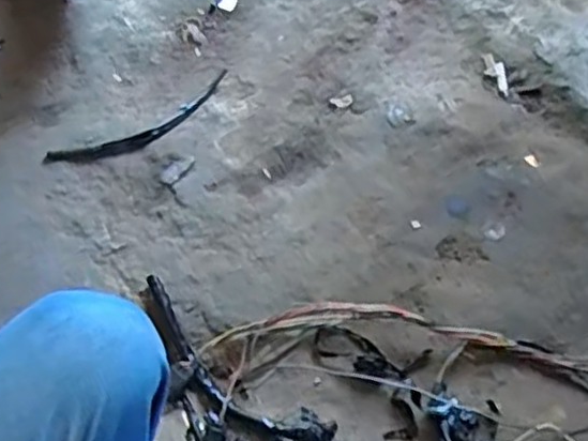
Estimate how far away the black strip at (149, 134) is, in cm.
101.8
